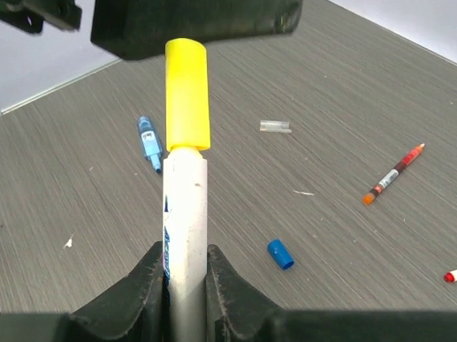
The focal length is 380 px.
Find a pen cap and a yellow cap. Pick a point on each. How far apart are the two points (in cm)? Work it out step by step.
Pen cap: at (278, 251), depth ≈ 40.7 cm
Yellow cap: at (186, 90), depth ≈ 10.5 cm
Difference across the image ≈ 12.3 cm
Depth difference = 40.7 - 10.5 = 30.2 cm
Straight-line distance = √(difference across the image² + depth difference²) = √(12.3² + 30.2²) = 32.6 cm
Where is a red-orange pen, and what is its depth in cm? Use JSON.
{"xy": [403, 164], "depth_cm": 45.9}
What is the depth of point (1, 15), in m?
0.123
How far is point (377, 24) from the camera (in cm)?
64.9
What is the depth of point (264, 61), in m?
0.632
